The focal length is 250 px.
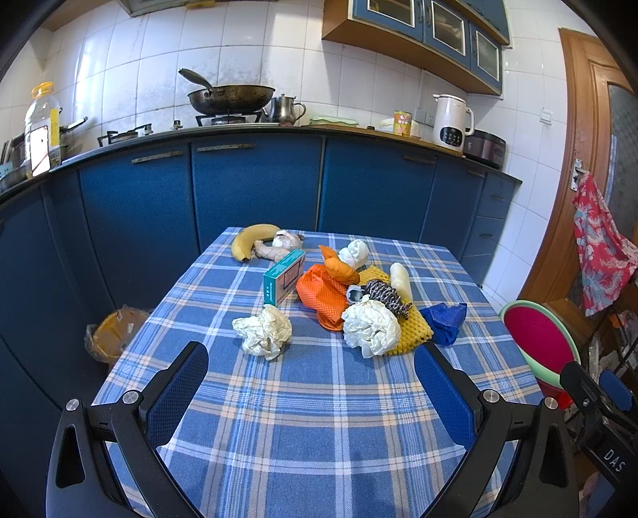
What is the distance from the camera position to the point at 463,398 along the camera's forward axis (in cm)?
6.4

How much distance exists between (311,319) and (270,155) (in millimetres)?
508

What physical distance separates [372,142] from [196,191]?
55.3 cm

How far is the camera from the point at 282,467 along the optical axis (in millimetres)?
155

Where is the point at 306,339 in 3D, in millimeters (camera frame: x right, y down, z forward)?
(-8, 82, 288)

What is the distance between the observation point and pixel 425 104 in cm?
112.8

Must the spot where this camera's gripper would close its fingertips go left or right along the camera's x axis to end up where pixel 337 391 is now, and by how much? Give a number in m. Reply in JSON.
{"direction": "right", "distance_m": 0.025}

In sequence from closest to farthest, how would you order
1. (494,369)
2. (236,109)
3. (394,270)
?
1. (494,369)
2. (394,270)
3. (236,109)

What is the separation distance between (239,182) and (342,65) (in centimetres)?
90.8

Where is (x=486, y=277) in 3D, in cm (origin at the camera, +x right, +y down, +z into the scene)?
(117.4, 4.1, 137.2)

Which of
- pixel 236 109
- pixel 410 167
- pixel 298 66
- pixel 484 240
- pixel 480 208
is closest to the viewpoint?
pixel 236 109

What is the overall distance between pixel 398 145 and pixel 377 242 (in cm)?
42.8

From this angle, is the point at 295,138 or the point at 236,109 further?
the point at 236,109

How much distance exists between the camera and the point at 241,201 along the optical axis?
2.193ft

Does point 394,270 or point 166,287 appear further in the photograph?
point 166,287

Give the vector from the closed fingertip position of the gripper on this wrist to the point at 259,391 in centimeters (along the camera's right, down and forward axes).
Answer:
(-5.3, 8.4, 8.9)

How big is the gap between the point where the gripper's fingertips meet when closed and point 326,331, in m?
0.18

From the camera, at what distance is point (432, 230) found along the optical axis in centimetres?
97.5

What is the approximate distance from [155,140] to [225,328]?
0.56 metres

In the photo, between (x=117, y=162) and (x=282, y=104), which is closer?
(x=117, y=162)

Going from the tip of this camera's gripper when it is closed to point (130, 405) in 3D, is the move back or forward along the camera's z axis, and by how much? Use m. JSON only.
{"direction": "back", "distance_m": 0.076}

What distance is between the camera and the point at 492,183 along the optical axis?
3.129 feet

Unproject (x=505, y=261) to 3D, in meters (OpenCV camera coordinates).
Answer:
(1.215, -0.063, 1.212)

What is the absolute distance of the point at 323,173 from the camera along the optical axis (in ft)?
2.31

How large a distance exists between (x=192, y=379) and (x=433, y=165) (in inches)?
38.90

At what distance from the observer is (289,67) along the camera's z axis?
0.86 meters

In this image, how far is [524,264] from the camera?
42.18 inches
